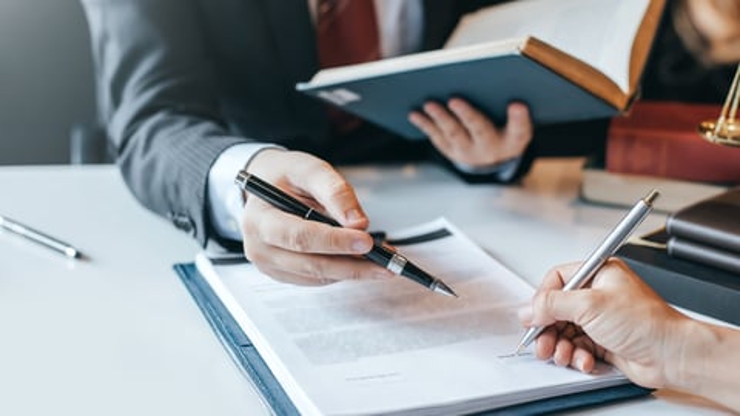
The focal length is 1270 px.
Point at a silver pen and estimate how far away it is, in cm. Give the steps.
Location: (600, 254)
Edge pixels: (517, 353), (655, 191)
Apparent size = sqrt((655 - 517)^2 + (353 - 191)^2) = 213 px
Real size: about 12.5 cm
Depth = focal length * real size / apparent size = 1270 * 12.5 / 213 = 74.5 cm
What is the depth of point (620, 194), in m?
1.091
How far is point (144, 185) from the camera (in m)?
1.016
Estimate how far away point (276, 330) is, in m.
0.774
